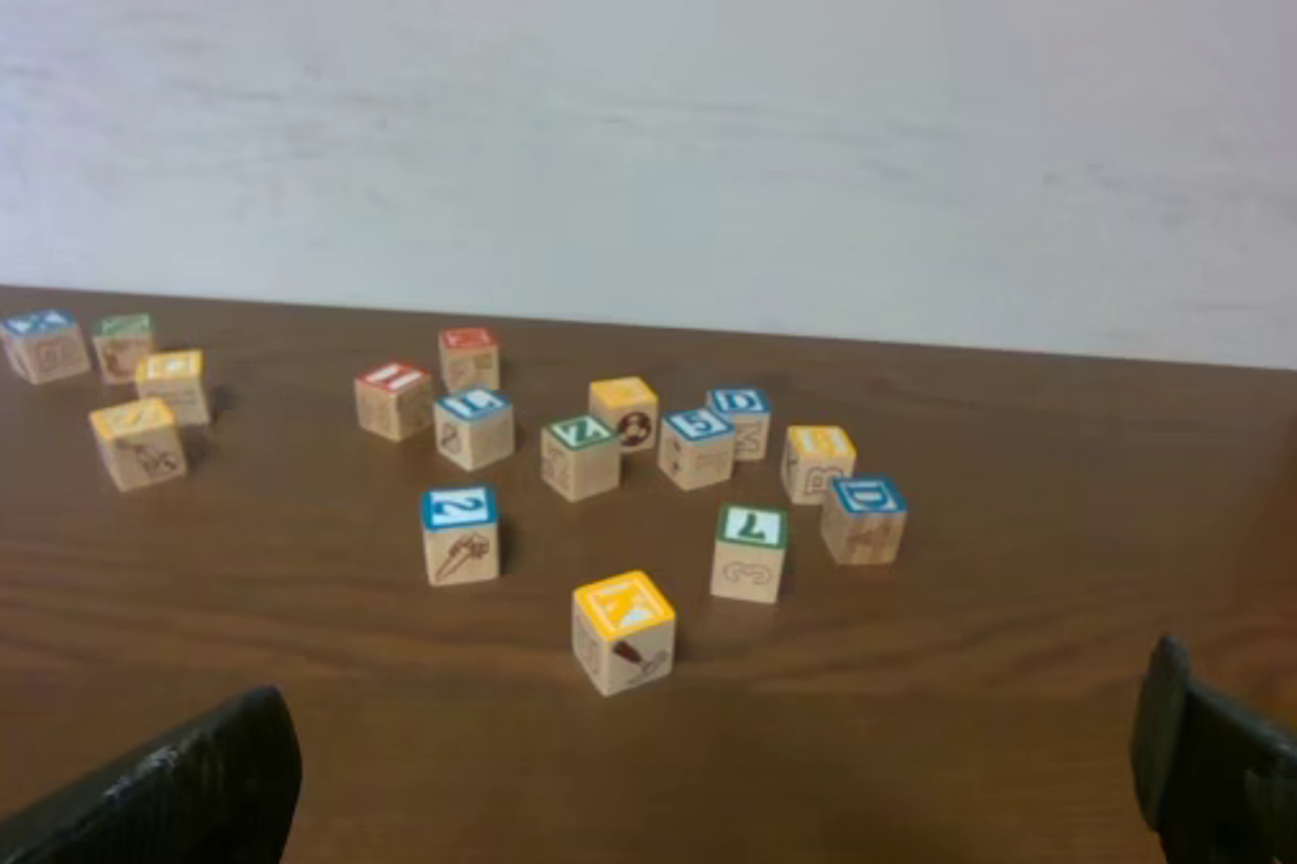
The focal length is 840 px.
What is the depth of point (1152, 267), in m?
0.610
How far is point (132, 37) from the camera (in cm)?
50.6
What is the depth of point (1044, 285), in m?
0.616
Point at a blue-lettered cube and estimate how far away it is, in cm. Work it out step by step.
Pixel: (472, 411)
Edges: (474, 390), (474, 467)
Apparent size = 467 − 390 = 77 px
Actual size ≈ 4.0 cm
Depth = focal length × actual size / apparent size = 840 × 4.0 / 77 = 43.6 cm
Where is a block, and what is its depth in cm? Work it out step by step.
Pixel: (621, 611)
Edges: (608, 581), (639, 684)
Apparent size = √((639 − 608)² + (684 − 581)²) = 108 px
Actual size ≈ 4.0 cm
Depth = focal length × actual size / apparent size = 840 × 4.0 / 108 = 31.1 cm
